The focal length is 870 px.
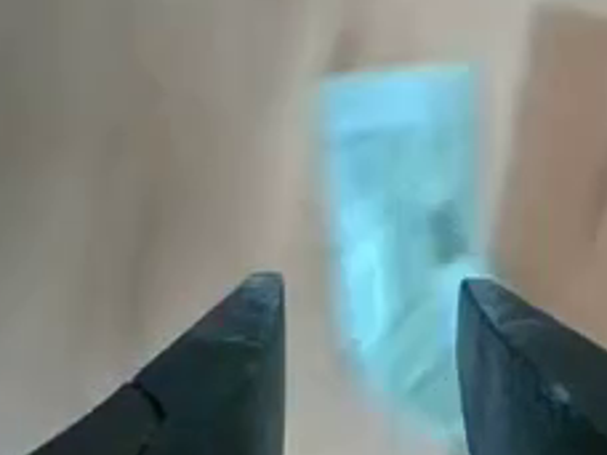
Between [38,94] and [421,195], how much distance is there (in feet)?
0.261

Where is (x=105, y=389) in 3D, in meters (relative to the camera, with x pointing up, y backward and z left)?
(-0.032, -0.171, 0.039)

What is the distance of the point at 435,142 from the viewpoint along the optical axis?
0.595 feet

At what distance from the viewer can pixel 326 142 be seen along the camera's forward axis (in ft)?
0.578

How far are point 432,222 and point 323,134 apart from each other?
1.18 inches

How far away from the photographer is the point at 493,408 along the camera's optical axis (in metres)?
0.099

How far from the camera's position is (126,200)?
169 mm

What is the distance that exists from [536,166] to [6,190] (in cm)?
11.0

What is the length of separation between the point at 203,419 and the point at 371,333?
0.367 ft

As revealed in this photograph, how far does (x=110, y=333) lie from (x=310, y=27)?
0.073m

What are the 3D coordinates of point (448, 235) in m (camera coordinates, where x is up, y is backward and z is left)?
(-0.002, -0.183, -0.031)

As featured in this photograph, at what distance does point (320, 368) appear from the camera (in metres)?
0.181

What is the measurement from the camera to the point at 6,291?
0.165m

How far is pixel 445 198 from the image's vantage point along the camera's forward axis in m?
0.183

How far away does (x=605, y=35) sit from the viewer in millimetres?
189

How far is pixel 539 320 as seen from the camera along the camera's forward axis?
0.095 meters

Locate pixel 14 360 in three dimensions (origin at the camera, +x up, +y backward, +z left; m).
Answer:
(-0.025, -0.167, 0.055)

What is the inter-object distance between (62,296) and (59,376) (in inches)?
0.61
